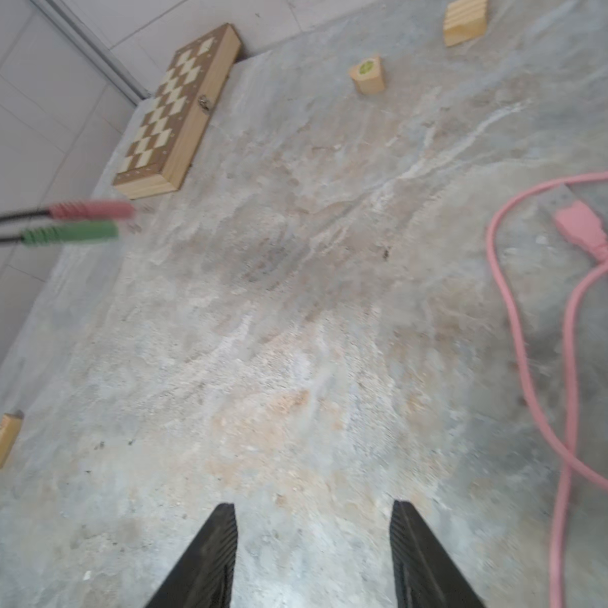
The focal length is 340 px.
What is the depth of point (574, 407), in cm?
14.9
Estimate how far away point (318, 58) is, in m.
0.38
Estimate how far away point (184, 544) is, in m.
0.25
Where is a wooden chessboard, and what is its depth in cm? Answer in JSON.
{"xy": [161, 150], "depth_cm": 43.6}
